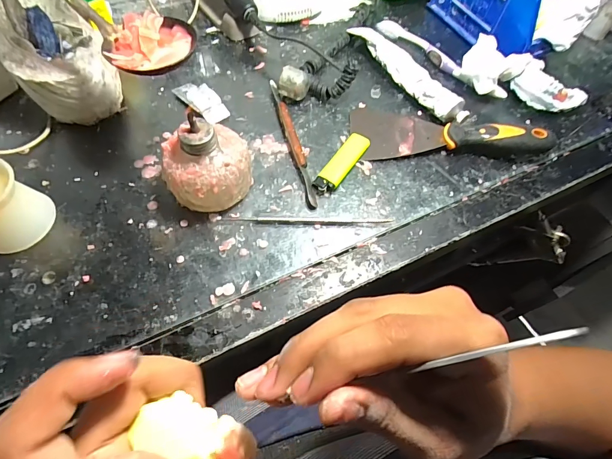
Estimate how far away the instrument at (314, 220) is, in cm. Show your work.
Edges: (214, 219), (392, 222)
True span across the view: about 16.4 cm
Apparent span = sqrt((392 - 214)^2 + (222 - 219)^2) = 178 px
Focal length: about 360 px
Depth = focal length * true span / apparent span = 360 * 16.4 / 178 = 33.2 cm
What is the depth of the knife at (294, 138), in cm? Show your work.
Edges: (273, 80), (315, 209)
True span across the view: about 14.0 cm
Apparent span = sqrt((315 - 273)^2 + (209 - 80)^2) = 136 px
Depth = focal length * true span / apparent span = 360 * 14.0 / 136 = 37.1 cm
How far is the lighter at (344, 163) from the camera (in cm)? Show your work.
Edges: (363, 136), (318, 193)
True span across the view: about 7.2 cm
Apparent span = sqrt((363 - 318)^2 + (193 - 136)^2) = 73 px
Depth = focal length * true span / apparent span = 360 * 7.2 / 73 = 35.5 cm
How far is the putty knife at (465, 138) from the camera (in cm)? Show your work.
Edges: (349, 131), (551, 132)
True span across the view: about 21.6 cm
Apparent span = sqrt((551 - 349)^2 + (132 - 131)^2) = 202 px
Depth = focal length * true span / apparent span = 360 * 21.6 / 202 = 38.5 cm
